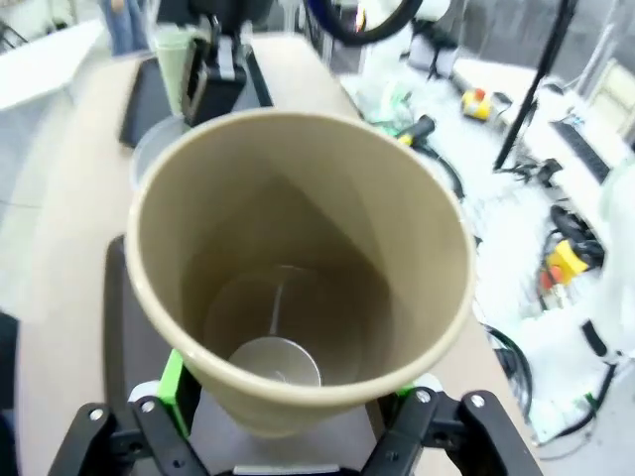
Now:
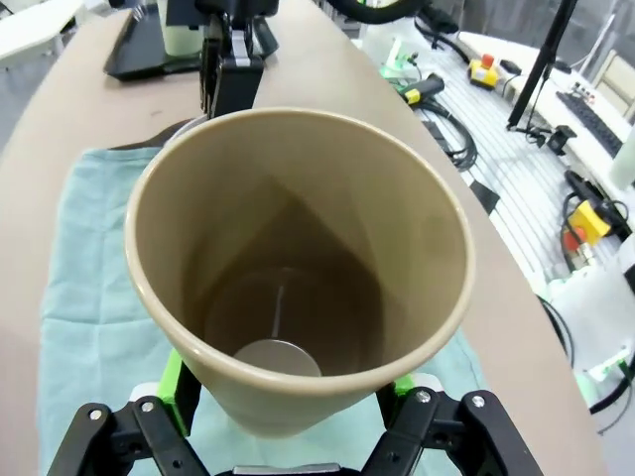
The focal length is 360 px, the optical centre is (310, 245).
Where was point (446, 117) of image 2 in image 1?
[437, 159]
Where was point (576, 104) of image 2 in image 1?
[567, 132]
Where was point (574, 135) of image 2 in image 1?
[561, 168]
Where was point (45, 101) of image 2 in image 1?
[66, 165]
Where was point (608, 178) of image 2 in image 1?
[594, 207]
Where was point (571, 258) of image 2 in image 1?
[545, 297]
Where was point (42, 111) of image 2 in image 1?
[65, 176]
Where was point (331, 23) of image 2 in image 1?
[327, 74]
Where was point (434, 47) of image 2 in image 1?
[429, 76]
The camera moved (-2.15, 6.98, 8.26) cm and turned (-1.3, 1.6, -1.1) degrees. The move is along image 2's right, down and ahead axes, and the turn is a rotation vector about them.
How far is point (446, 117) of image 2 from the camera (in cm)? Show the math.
Same point in image 1: (437, 159)
Lens distortion: too large to triangulate
Depth by eye ≈ 75.4 cm
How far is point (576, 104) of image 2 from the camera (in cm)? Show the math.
Same point in image 1: (567, 132)
Lens distortion: too large to triangulate
Depth by eye ≈ 81.2 cm
